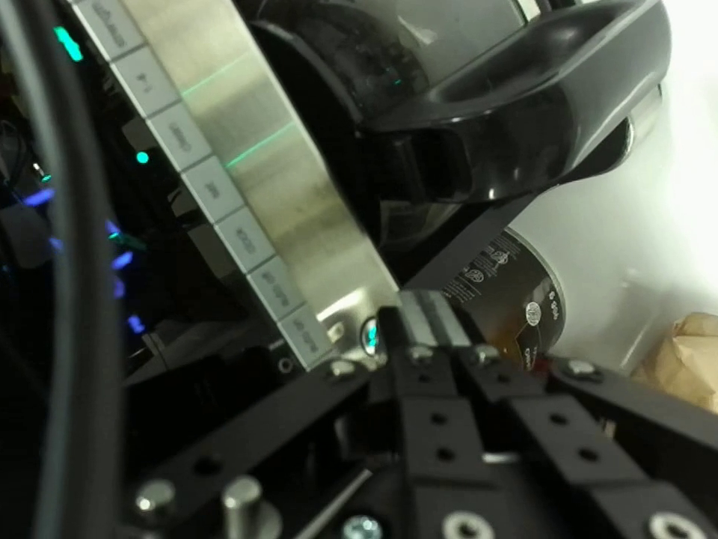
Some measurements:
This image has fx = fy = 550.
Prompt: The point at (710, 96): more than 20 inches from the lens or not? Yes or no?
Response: No

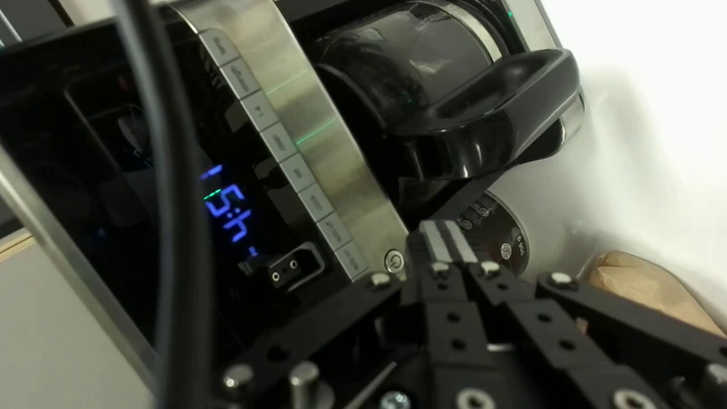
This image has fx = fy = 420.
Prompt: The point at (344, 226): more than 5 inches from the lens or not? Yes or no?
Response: Yes

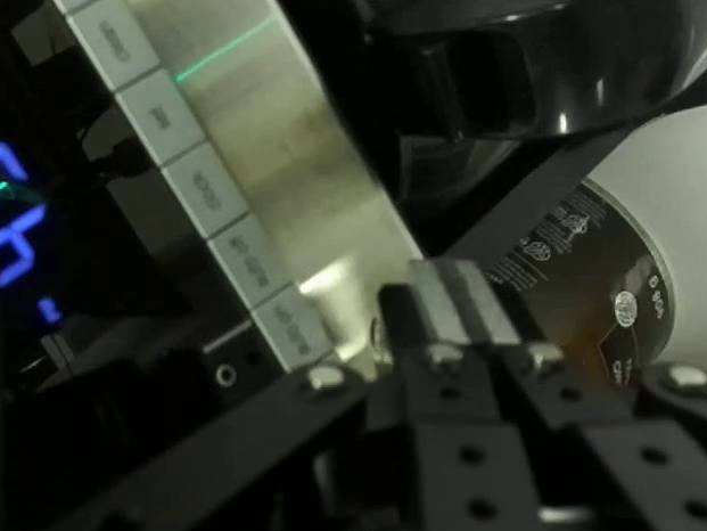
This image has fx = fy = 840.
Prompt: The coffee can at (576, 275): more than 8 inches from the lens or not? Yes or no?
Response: Yes

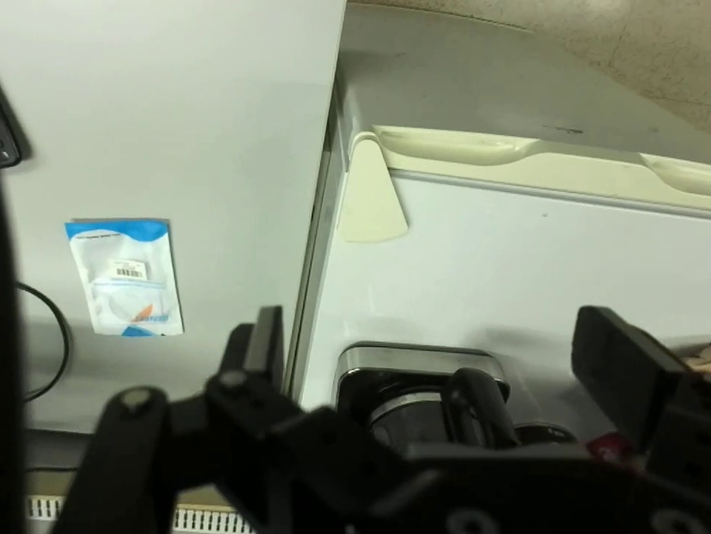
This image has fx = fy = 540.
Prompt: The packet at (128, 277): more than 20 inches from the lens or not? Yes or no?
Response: Yes

